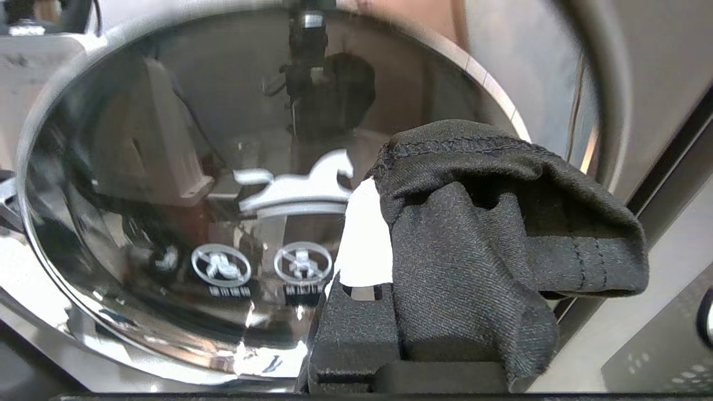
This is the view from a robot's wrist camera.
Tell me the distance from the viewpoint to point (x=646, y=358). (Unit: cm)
50.6 cm
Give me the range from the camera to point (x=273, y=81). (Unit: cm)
22.4 cm
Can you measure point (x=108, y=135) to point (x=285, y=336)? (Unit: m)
0.281 m
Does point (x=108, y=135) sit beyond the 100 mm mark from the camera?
yes
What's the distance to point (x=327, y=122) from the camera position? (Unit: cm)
24.7 cm
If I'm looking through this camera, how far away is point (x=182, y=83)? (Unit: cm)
21.9 cm
